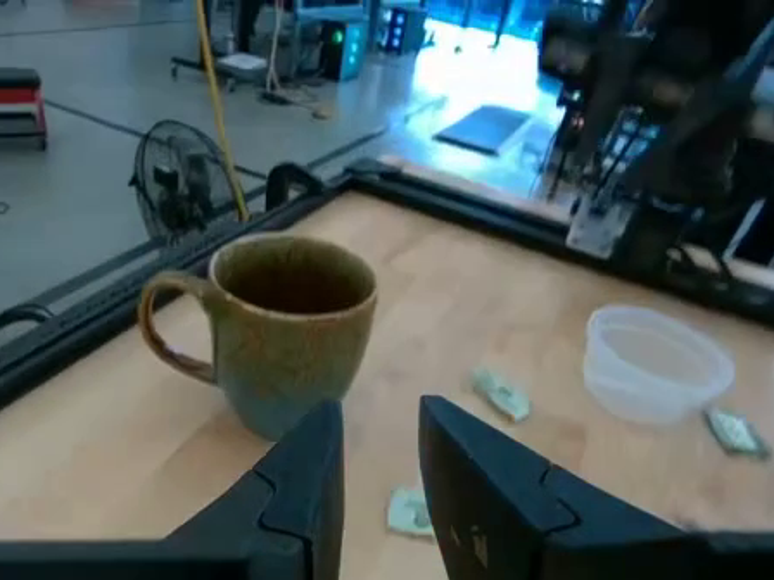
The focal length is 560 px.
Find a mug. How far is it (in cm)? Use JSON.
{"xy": [279, 328], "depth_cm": 30.6}
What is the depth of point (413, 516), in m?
0.341
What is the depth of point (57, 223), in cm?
239.4
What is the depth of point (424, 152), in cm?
379.8
